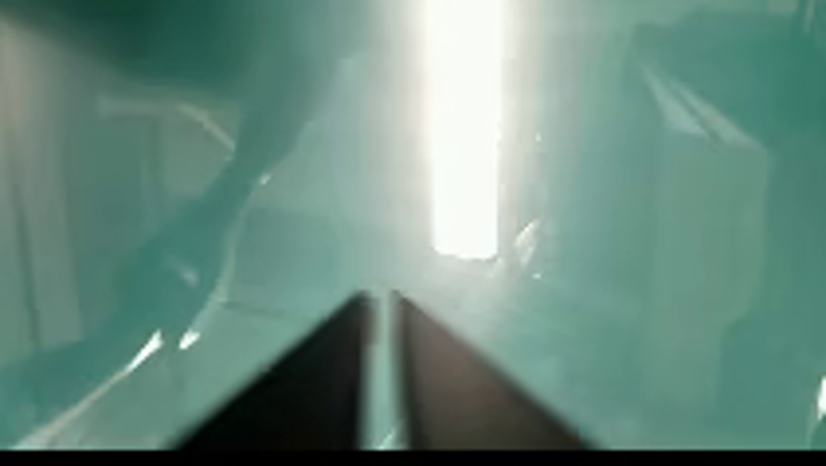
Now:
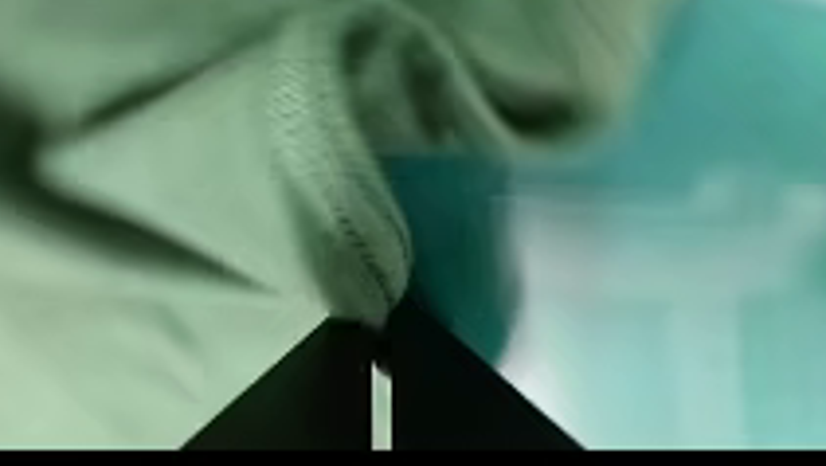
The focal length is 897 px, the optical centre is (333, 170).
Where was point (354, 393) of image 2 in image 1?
on the gripper
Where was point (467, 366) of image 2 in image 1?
on the gripper
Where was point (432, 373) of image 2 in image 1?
on the gripper
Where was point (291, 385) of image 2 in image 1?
on the gripper
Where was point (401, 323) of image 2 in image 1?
on the gripper
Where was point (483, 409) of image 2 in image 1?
on the gripper
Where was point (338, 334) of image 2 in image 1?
on the gripper
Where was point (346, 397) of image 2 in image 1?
on the gripper
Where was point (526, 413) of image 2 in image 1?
on the gripper
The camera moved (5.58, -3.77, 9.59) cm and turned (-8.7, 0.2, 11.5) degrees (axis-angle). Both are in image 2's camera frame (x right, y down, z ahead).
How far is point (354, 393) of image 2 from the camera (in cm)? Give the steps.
In image 1: it moves with the camera, so can't triangulate
Depth: about 12.7 cm
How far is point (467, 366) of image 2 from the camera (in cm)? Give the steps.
In image 1: it moves with the camera, so can't triangulate
Depth: about 13.1 cm
